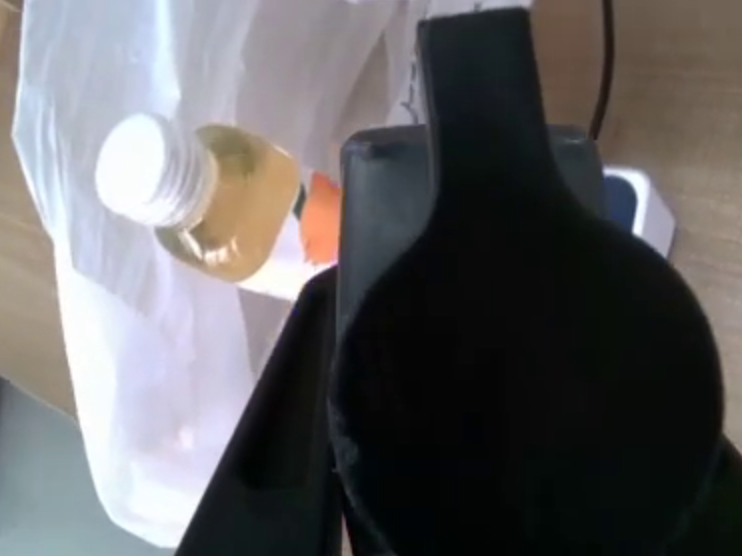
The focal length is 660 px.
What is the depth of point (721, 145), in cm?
30.8
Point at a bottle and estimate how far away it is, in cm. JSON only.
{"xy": [205, 185], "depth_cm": 23.7}
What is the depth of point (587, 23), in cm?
35.1
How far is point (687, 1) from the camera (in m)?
0.33
